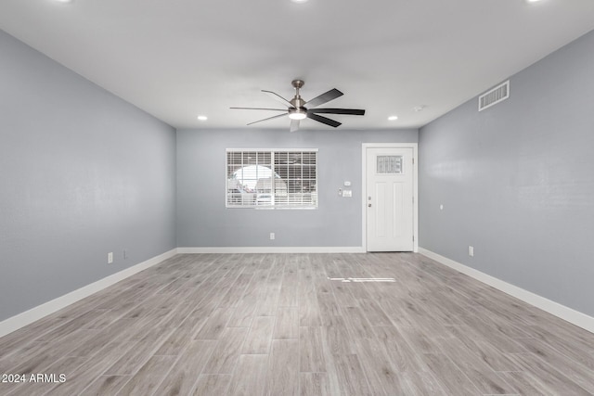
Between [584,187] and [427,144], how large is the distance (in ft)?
9.69

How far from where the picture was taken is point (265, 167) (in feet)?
17.8

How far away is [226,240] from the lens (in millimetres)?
5340

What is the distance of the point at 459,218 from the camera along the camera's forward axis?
4.05 metres

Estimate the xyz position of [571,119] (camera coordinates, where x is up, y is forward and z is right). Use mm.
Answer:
(728, 2410, 2532)

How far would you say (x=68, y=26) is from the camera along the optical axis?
215 centimetres

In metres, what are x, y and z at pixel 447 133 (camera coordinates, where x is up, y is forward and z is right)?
(1.10, 4.41, 2.55)

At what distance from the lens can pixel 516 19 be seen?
209cm

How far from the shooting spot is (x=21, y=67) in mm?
2359

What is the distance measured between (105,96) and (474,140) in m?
5.08

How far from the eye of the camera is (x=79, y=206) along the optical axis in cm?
297

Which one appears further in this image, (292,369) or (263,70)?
(263,70)

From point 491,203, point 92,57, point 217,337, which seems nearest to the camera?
point 217,337

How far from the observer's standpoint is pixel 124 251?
3744 mm

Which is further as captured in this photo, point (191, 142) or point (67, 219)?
point (191, 142)

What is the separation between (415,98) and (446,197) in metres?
1.78

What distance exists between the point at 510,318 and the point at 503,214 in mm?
1309

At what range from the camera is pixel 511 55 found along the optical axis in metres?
2.62

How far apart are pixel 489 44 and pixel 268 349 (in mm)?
3289

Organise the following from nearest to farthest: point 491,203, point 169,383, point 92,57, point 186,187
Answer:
point 169,383, point 92,57, point 491,203, point 186,187

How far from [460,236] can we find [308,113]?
2.99 meters

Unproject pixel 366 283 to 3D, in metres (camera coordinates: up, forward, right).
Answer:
(-1.14, 3.49, 0.93)

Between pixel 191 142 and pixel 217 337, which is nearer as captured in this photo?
pixel 217 337
